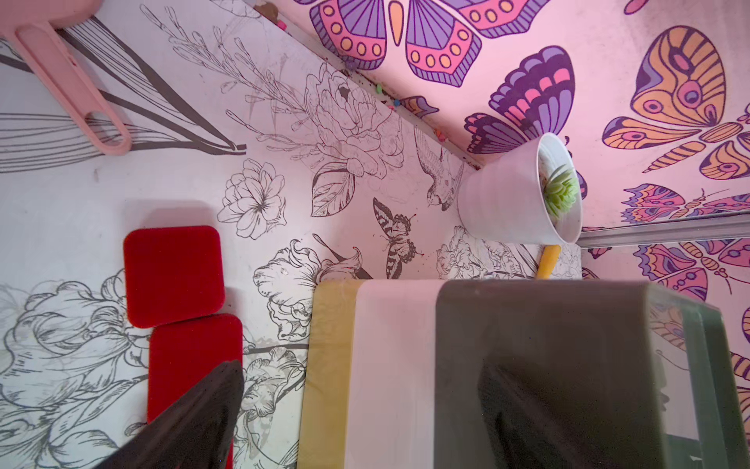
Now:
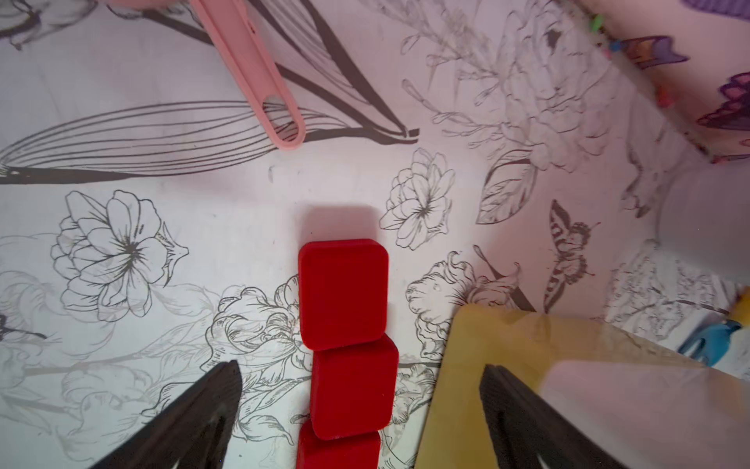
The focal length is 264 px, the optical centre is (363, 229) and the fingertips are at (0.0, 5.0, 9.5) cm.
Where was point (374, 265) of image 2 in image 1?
[208, 244]
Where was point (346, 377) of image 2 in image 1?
[183, 353]
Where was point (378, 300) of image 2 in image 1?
[215, 274]
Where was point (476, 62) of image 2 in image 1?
[287, 102]
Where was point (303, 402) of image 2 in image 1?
[142, 406]
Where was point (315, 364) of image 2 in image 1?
[150, 349]
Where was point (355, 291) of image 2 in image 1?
[186, 267]
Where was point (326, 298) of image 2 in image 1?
[154, 275]
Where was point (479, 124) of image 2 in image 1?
[298, 143]
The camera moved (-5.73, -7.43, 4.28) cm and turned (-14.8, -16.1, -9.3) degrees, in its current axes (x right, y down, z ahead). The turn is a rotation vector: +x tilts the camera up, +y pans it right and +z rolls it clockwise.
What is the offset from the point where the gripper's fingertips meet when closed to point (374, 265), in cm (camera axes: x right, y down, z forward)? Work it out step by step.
In image 1: (208, 244)
Lens distortion: small
Corrected for the turn = (208, 244) rotated by (14.8, 16.1, 9.3) degrees = (298, 159)
Shift in y = 159 - 265 = -106 px
Pixels from centre = 159 - 229 = -70 px
Depth = (focal length * move down - pixels from centre * move ahead) / shift = (264 * (-7.43) - (-70) * 4.28) / (-106) = (-1961.52 - (-299.6)) / (-106) = -1661.92 / (-106) = 15.7 cm
Right of the camera = (x - centre x) * depth / focal length = (374 - 363) * 15.7 / 264 = 0.7 cm
Down from the camera = (y - centre y) * depth / focal length = (265 - 229) * 15.7 / 264 = 2.1 cm
From the fingertips = (right, down, depth) - fingertips = (0.7, 2.1, 15.7) - (0.0, 5.0, 9.5) = (0.7, -2.9, 6.2) cm
Between the fingers? no
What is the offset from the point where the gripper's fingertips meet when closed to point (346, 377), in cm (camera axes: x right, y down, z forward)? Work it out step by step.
In image 1: (183, 353)
Lens distortion: small
Corrected for the turn = (183, 353) rotated by (14.8, 16.1, 9.3) degrees = (275, 248)
Shift in y = 248 - 377 = -129 px
Pixels from centre = 248 - 229 = 19 px
Depth = (focal length * move down - pixels from centre * move ahead) / shift = (264 * (-7.43) - 19 * 4.28) / (-129) = (-1961.52 - 81.32) / (-129) = -2042.84 / (-129) = 15.8 cm
Right of the camera ~ -1.0 cm
Down from the camera ~ 8.3 cm
From the fingertips = (right, down, depth) - fingertips = (-1.0, 8.3, 15.8) - (0.0, 5.0, 9.5) = (-1.0, 3.3, 6.3) cm
Between the fingers? no
